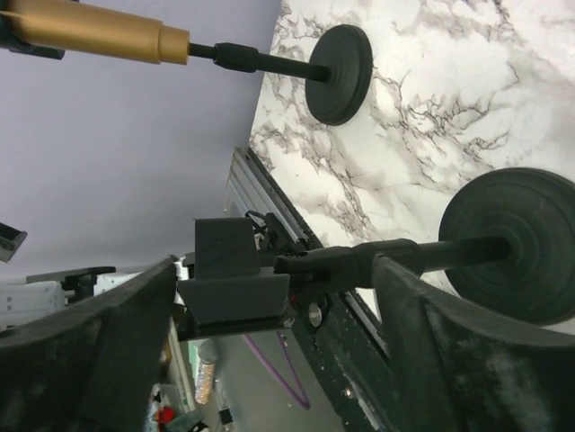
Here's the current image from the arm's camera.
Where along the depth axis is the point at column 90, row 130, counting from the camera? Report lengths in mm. It's 571 mm away.
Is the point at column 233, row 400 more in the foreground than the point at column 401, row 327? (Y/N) N
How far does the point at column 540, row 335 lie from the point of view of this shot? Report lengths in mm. Looks like 66 mm.
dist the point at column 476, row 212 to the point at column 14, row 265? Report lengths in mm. Close to 794 mm.
